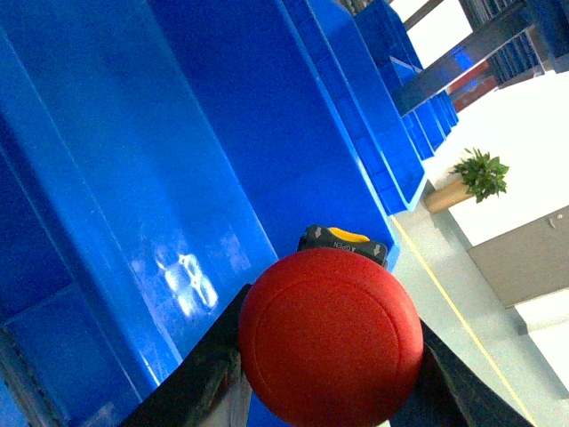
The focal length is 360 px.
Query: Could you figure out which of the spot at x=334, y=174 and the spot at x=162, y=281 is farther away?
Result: the spot at x=334, y=174
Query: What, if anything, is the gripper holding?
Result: It is holding a round, red, dome-shaped object with a black base.
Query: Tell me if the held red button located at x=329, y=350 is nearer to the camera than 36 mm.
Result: no
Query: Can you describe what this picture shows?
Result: A gripper holds a round red object in front of blue bins or shelving, with a potted plant against a pale wall in the background.
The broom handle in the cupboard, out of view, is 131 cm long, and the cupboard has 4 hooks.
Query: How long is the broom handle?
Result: The broom handle is 131 cm long.
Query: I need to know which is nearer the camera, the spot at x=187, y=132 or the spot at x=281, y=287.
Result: the spot at x=281, y=287
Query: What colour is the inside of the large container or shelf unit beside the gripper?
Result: It is blue.
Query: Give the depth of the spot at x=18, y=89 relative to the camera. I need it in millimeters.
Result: 133 mm
